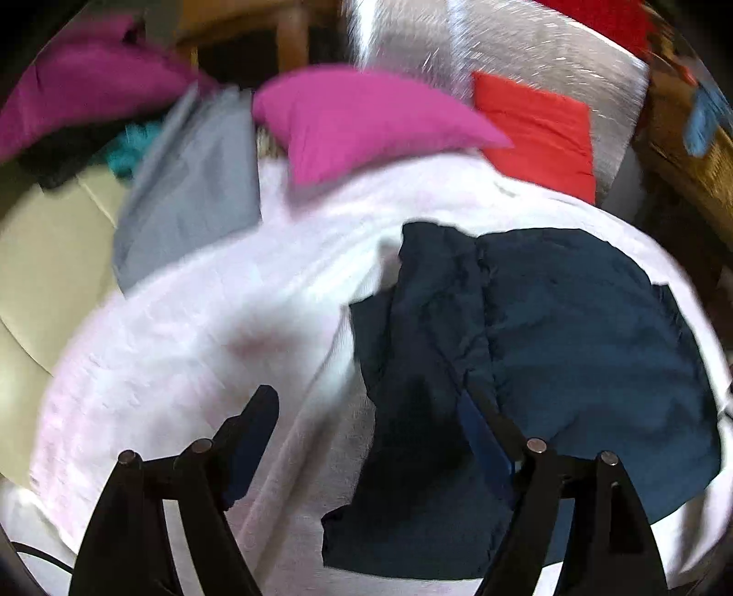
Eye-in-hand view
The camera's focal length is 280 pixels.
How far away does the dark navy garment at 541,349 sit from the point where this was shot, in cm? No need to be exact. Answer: 17 centimetres
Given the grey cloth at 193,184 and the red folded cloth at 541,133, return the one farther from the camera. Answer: the red folded cloth
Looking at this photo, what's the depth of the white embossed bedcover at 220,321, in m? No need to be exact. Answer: 0.27 metres
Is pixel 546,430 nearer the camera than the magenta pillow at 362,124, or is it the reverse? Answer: pixel 546,430
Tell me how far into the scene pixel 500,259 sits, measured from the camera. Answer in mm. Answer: 233 millimetres
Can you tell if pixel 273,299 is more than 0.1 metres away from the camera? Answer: yes
